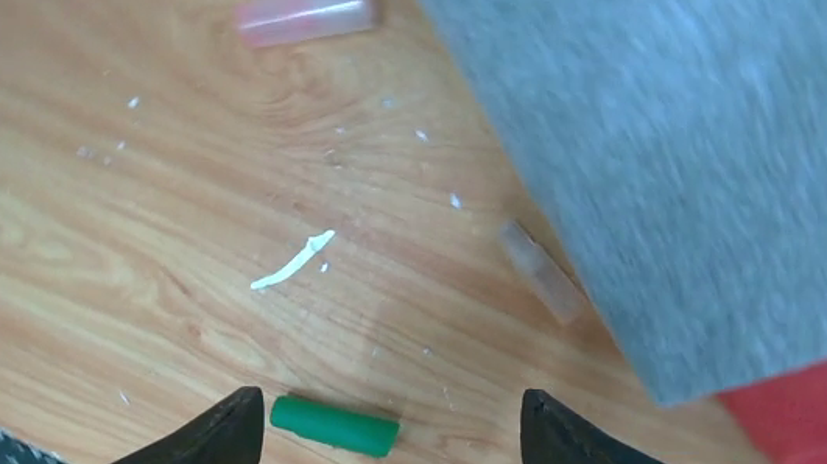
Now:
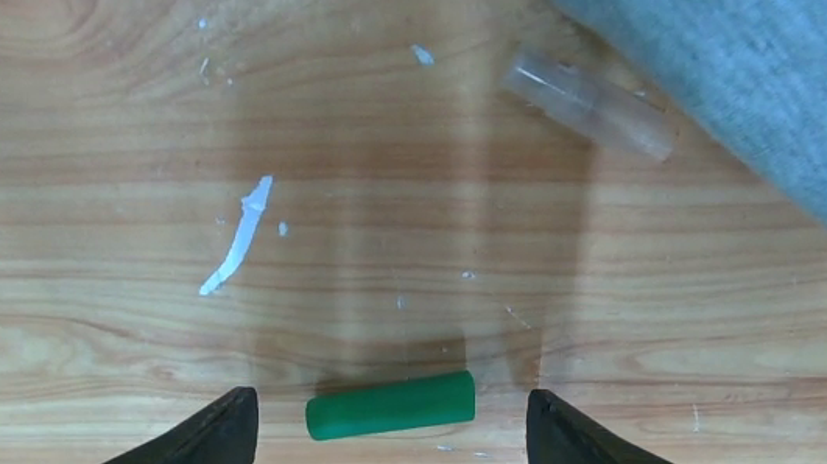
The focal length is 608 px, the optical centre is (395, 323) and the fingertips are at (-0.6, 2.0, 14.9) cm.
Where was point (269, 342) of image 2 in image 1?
[275, 341]
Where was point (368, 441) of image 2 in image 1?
[305, 451]
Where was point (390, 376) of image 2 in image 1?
[345, 404]
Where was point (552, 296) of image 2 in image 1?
[473, 392]
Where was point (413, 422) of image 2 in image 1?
[343, 443]
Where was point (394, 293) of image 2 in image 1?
[374, 343]
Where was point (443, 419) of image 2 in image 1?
[364, 451]
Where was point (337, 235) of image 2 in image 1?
[355, 287]
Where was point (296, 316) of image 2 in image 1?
[303, 330]
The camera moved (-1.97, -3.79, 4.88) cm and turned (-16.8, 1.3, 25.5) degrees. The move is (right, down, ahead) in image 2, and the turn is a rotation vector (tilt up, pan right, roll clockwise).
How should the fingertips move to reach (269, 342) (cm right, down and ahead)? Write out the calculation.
In image 1: (275, 341)
Lens distortion: small
Without the rotation = (275, 341) rotated by (16.8, -1.3, -25.5) degrees = (238, 220)
Disparity in y = 220 − 342 = -122 px
Pixels from centre = 220 − 323 = -103 px
Depth = (focal length × move down − pixels from centre × move ahead) / disparity = (608 × (-3.79) − (-103) × 4.88) / (-122) = (-2304.32 − (-502.64)) / (-122) = -1801.68 / (-122) = 14.8 cm
Right of the camera = (x − centre x) × depth / focal length = (269 − 395) × 14.8 / 608 = -3.1 cm
Down from the camera = (y − centre y) × depth / focal length = (342 − 323) × 14.8 / 608 = 0.5 cm
Offset = (right, down, depth) − fingertips = (-3.1, 0.5, 14.8) − (-0.6, 2.0, 14.9) = (-2.5, -1.5, -0.1) cm
Between the fingers? maybe
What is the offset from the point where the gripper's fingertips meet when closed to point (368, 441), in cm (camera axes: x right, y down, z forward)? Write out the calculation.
In image 1: (305, 451)
Lens distortion: small
Without the rotation = (305, 451) rotated by (16.8, -1.3, -25.5) degrees = (318, 305)
Disparity in y = 305 − 441 = -136 px
Pixels from centre = 305 − 323 = -18 px
Depth = (focal length × move down − pixels from centre × move ahead) / disparity = (608 × (-3.79) − (-18) × 4.88) / (-136) = (-2304.32 − (-87.84)) / (-136) = -2216.48 / (-136) = 16.3 cm
Right of the camera = (x − centre x) × depth / focal length = (368 − 395) × 16.3 / 608 = -0.7 cm
Down from the camera = (y − centre y) × depth / focal length = (441 − 323) × 16.3 / 608 = 3.2 cm
Offset = (right, down, depth) − fingertips = (-0.7, 3.2, 16.3) − (-0.6, 2.0, 14.9) = (-0.1, 1.2, 1.4) cm
Between the fingers? maybe
